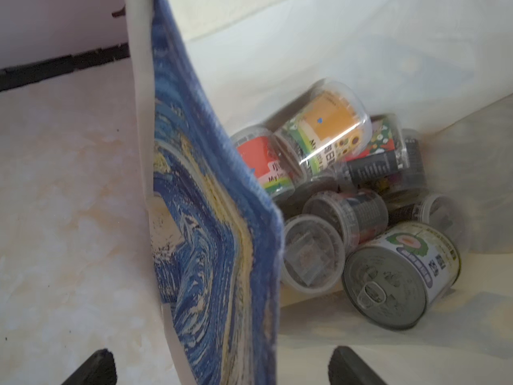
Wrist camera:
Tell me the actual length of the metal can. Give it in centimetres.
Roughly 10.9 centimeters.

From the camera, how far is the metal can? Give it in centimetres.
Roughly 23.6 centimeters.

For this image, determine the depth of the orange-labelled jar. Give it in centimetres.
Roughly 22.7 centimeters.

